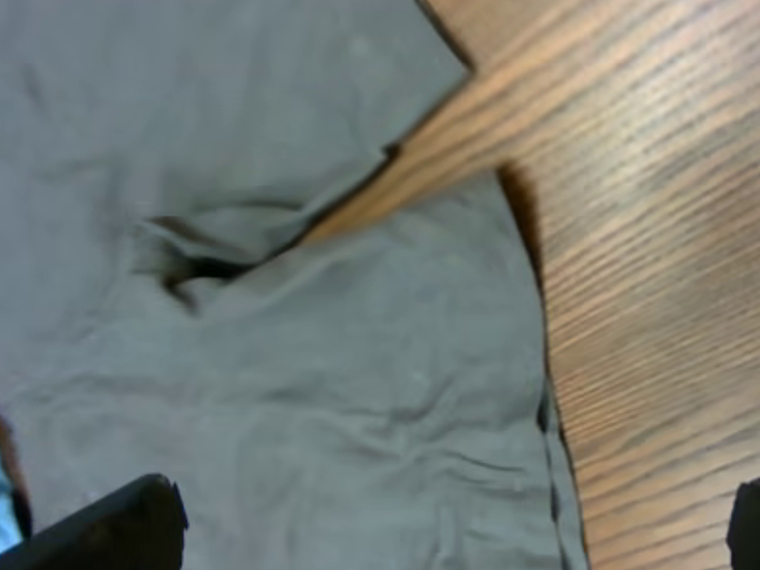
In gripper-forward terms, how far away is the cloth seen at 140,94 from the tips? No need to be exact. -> approx. 29 centimetres
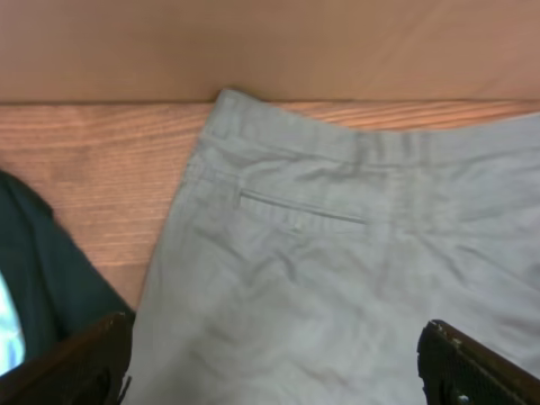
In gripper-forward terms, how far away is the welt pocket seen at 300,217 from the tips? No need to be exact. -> approx. 26 centimetres
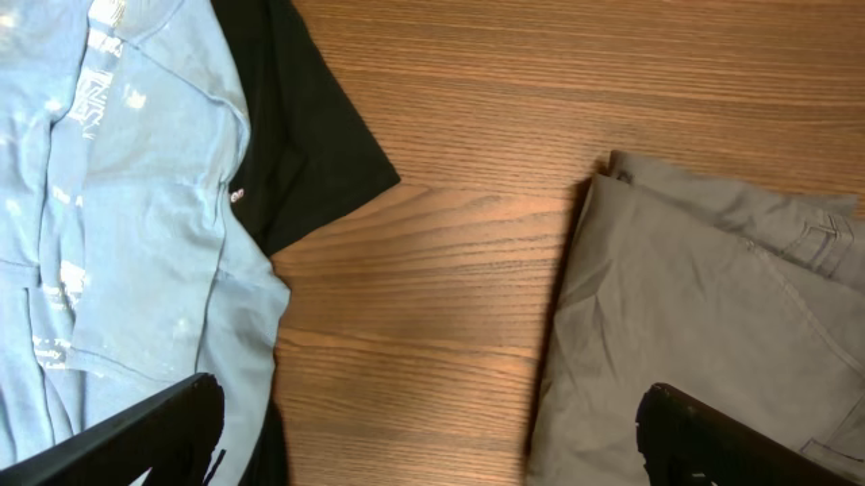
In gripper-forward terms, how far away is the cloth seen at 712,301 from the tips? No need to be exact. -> approx. 20 centimetres
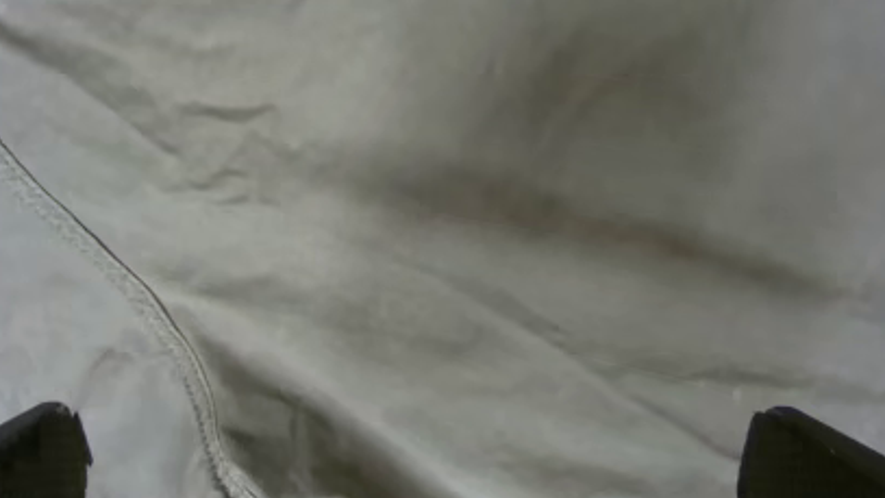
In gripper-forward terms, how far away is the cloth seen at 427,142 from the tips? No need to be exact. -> approx. 14 centimetres
